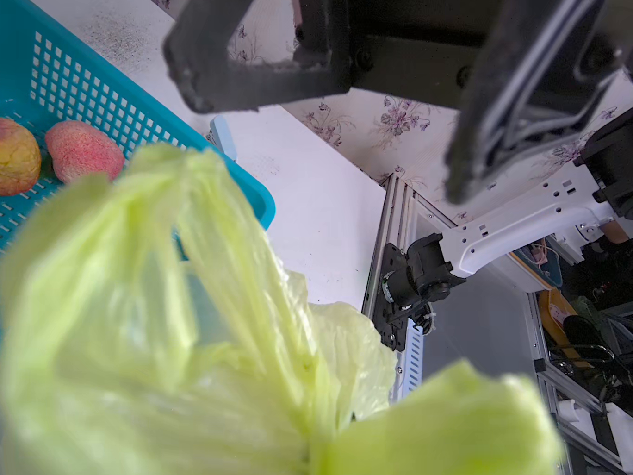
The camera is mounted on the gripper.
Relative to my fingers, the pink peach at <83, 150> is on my left.
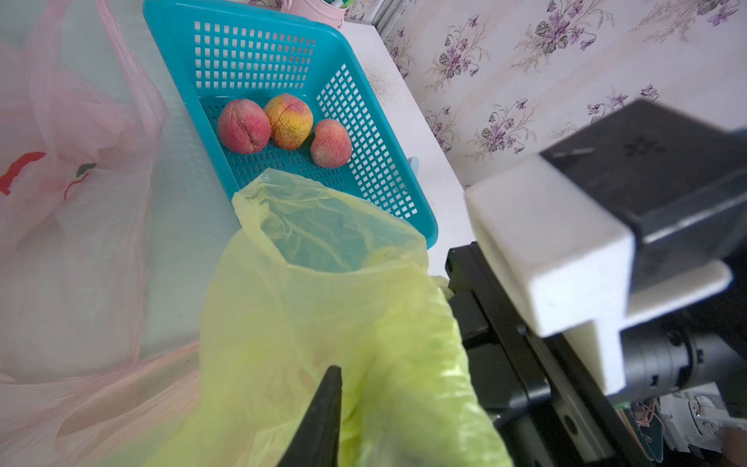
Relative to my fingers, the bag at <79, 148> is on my left.
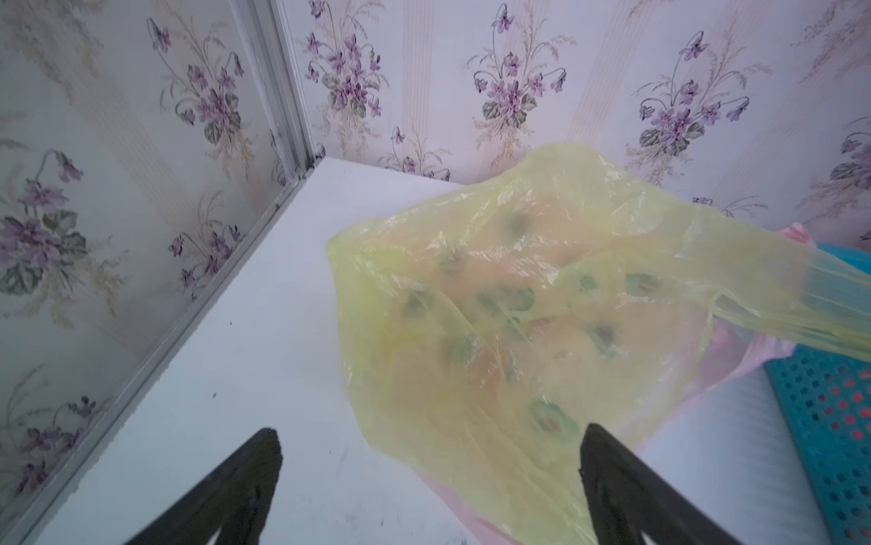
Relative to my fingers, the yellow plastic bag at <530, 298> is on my right.
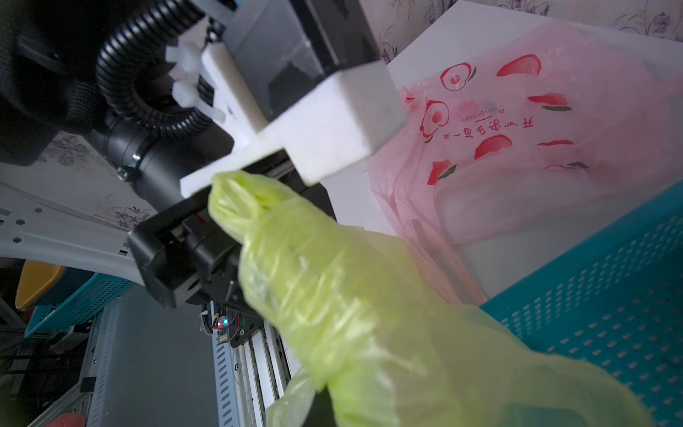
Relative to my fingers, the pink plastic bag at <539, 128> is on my right.
